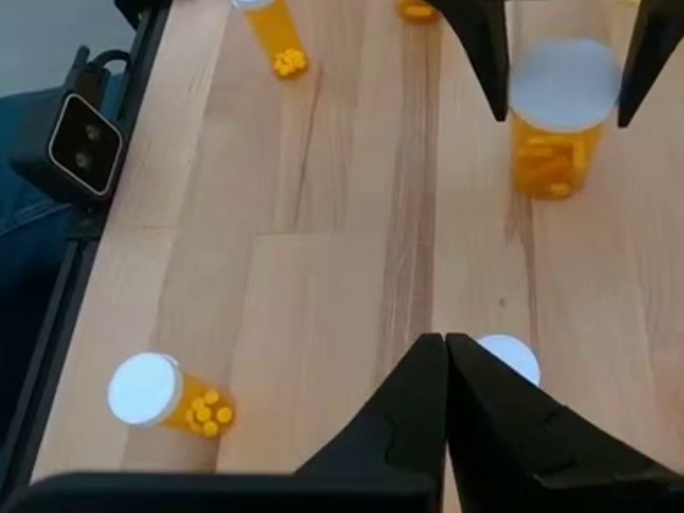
Camera-wise, the surface at (x=134, y=202) or the surface at (x=662, y=459), which is closer?
Answer: The surface at (x=662, y=459)
I'd like the distance from the camera to the surface at (x=190, y=202). (Unit: cm)
Answer: Roughly 32.2 centimeters
the depth at the surface at (x=289, y=118), in cm?
Answer: Roughly 33.1 centimeters
Has the surface at (x=141, y=194) got more than 15 centimeters of space between it and the camera?
Answer: Yes
Looking at this photo, what's the depth of the surface at (x=400, y=13), in cm?
Answer: Roughly 34.5 centimeters
From the camera, how far is the surface at (x=683, y=260), in cm?
Answer: Roughly 24.7 centimeters
